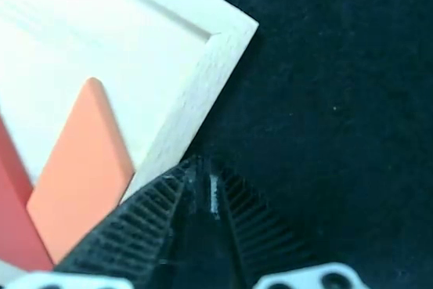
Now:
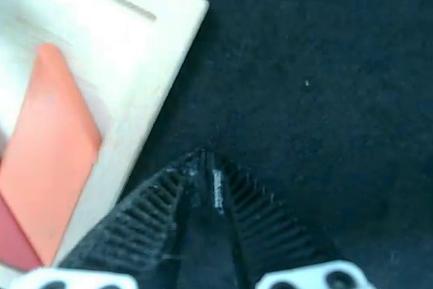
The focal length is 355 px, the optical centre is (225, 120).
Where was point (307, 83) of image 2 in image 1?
[334, 108]
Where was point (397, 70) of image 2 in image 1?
[419, 101]
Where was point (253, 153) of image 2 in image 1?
[278, 171]
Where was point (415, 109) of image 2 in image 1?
[431, 138]
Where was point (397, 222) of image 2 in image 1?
[404, 243]
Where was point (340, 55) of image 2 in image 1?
[369, 84]
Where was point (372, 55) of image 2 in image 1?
[398, 86]
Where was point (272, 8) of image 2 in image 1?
[311, 35]
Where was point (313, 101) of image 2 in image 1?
[340, 125]
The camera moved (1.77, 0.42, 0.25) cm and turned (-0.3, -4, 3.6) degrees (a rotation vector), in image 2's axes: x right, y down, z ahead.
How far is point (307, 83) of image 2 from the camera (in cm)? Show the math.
Same point in image 1: (334, 108)
Lens distortion: small
With the camera's turn undone = (334, 108) rotated by (0.3, 4, -3.6) degrees = (361, 98)
Disparity in x = 361 − 307 = 54 px
Pixels from centre = 361 − 225 = 136 px
Depth = (focal length × move right − pixels from centre × move ahead) ÷ disparity = (355 × 1.77 − 136 × 0.25) ÷ 54 = (628.35 − 34) ÷ 54 = 594.35 ÷ 54 = 11.0 cm
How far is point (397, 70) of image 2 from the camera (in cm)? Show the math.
Same point in image 1: (419, 101)
Lens distortion: small
With the camera's turn undone = (419, 101) rotated by (0.3, 4, -3.6) degrees = (451, 85)
Disparity in x = 451 − 397 = 54 px
Pixels from centre = 451 − 225 = 226 px
Depth = (focal length × move right − pixels from centre × move ahead) ÷ disparity = (355 × 1.77 − 226 × 0.25) ÷ 54 = (628.35 − 56.5) ÷ 54 = 571.85 ÷ 54 = 10.6 cm
